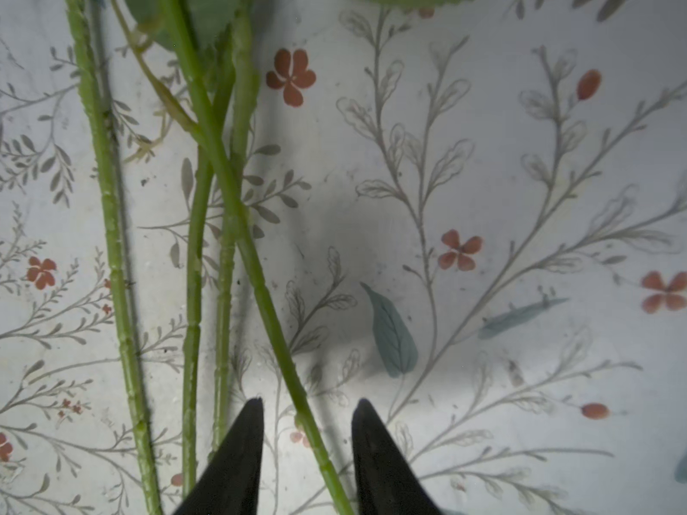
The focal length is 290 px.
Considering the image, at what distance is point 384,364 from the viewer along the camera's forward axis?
0.110 meters

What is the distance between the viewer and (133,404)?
112 millimetres

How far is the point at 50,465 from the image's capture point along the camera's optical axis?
123 mm

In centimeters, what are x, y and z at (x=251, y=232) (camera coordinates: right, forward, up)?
(-3.5, 10.3, 0.9)

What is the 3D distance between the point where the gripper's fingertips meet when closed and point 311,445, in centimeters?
2.9

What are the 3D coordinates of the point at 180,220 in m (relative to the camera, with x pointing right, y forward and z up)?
(-0.063, 0.103, 0.013)

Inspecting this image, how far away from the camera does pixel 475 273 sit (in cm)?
10.4

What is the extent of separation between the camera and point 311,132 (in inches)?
3.86

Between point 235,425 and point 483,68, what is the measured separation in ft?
0.405

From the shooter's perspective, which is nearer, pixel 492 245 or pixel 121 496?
pixel 492 245

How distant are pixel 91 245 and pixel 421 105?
13.5 centimetres

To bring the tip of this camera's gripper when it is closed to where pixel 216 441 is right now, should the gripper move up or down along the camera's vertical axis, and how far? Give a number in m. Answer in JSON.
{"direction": "down", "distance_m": 0.024}

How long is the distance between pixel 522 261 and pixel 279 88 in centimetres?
9.8

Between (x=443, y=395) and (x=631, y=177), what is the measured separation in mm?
88

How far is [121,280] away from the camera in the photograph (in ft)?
0.341

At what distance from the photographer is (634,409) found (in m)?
0.110

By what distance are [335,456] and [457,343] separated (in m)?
0.064

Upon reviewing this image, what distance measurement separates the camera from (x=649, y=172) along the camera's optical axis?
0.099 meters

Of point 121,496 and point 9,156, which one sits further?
point 121,496

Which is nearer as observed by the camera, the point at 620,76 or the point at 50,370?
the point at 620,76

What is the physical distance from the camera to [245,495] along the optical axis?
7.0 centimetres

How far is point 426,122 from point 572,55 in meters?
0.044

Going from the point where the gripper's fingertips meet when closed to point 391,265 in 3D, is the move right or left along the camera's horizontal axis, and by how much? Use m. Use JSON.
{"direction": "right", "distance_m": 0.029}

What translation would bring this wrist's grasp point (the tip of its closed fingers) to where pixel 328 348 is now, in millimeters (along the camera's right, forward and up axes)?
(7, 15, 16)

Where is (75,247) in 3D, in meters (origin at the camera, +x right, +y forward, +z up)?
(-0.110, 0.106, 0.004)
